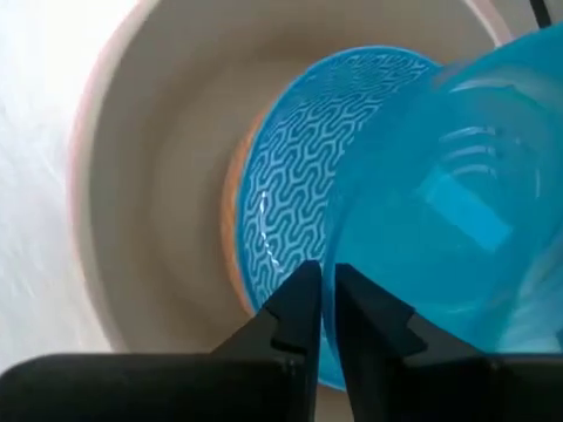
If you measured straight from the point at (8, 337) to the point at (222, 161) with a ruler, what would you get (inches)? about 5.1 inches
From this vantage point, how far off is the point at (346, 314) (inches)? about 3.2 inches
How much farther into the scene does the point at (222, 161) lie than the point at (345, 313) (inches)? about 4.4 inches
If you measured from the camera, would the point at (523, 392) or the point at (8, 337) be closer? the point at (523, 392)
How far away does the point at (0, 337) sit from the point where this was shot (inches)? about 6.9 inches
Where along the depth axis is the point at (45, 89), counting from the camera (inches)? about 7.4 inches
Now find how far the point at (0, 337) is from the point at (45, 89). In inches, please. about 4.7 inches
